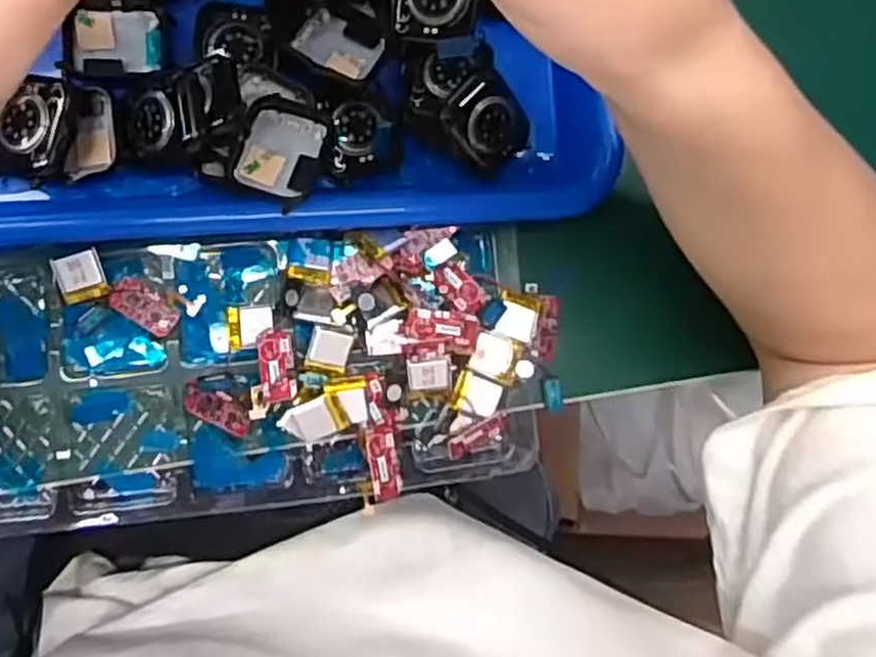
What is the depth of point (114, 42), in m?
0.318
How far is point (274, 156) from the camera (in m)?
0.306
